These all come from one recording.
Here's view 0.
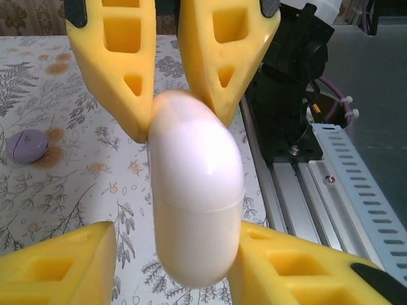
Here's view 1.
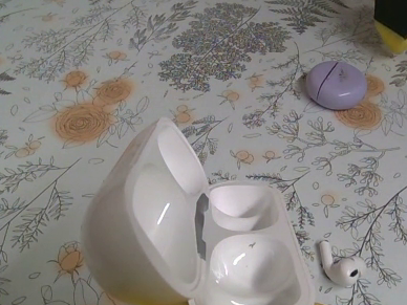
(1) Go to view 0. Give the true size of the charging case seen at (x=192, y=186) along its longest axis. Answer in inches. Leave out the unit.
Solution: 1.9
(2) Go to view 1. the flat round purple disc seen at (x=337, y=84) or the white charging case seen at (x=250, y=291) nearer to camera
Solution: white charging case
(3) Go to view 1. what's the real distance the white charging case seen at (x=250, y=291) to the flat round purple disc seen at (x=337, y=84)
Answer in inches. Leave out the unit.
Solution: 11.0
